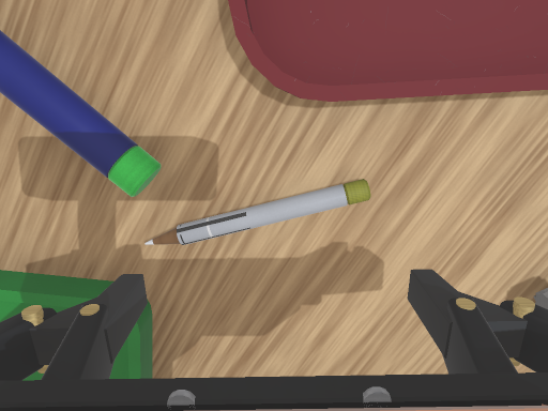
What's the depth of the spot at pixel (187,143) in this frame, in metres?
0.16
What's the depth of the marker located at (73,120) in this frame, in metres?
0.14
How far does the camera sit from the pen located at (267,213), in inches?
6
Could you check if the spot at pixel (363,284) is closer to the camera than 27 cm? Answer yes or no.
yes
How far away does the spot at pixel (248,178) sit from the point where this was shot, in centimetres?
16
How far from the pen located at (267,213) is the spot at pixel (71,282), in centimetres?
10
